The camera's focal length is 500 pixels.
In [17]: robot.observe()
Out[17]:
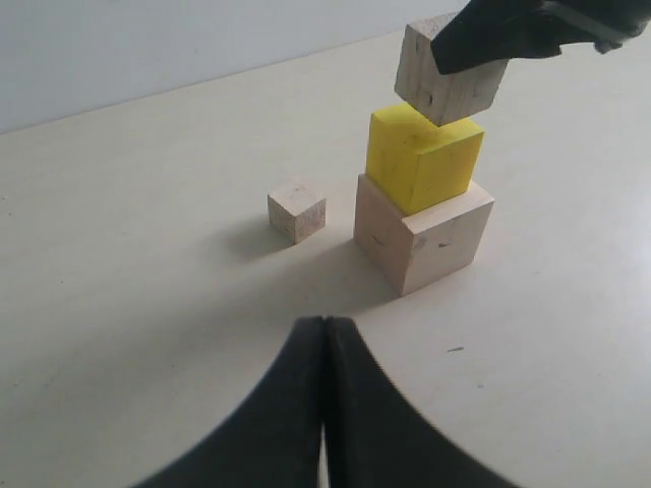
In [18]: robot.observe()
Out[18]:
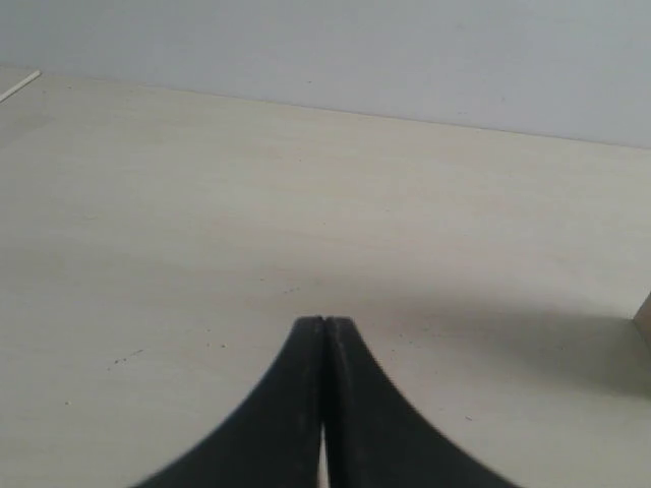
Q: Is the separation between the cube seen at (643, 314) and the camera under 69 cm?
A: Yes.
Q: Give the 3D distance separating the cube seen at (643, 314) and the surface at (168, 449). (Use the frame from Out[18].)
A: 35.6 cm.
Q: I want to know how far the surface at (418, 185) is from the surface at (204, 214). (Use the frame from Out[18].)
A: 22.9 cm.
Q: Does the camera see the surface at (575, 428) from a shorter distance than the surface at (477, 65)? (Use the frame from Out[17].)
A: No.
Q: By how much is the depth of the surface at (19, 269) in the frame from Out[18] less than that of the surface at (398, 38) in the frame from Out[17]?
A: 39.7 cm.
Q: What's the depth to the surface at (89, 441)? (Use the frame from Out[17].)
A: 34.6 cm.
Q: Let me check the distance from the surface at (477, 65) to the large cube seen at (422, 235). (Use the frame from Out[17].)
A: 13.5 cm.
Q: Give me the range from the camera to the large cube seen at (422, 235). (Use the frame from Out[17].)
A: 38.0 cm.
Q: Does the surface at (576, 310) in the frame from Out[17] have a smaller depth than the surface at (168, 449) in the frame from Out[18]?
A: No.
